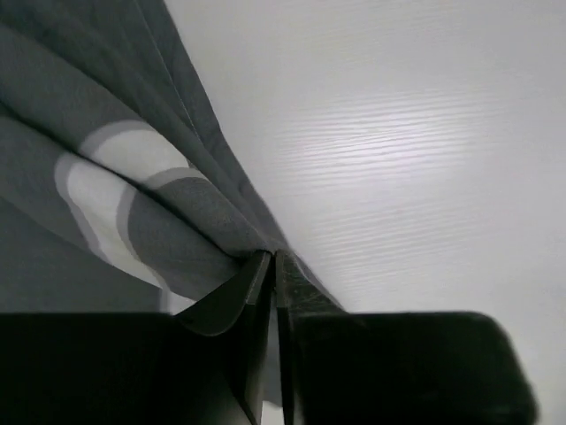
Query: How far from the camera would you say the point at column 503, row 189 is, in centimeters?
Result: Estimated at 25.8 centimeters.
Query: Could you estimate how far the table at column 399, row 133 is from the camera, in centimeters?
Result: About 25.3 centimeters.
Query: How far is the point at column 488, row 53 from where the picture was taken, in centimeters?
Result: Estimated at 25.2 centimeters.
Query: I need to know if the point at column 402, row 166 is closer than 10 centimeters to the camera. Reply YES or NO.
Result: NO
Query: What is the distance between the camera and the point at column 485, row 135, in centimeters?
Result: Close to 25.6 centimeters.
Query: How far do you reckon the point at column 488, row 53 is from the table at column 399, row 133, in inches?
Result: About 3.5 inches, straight-line.
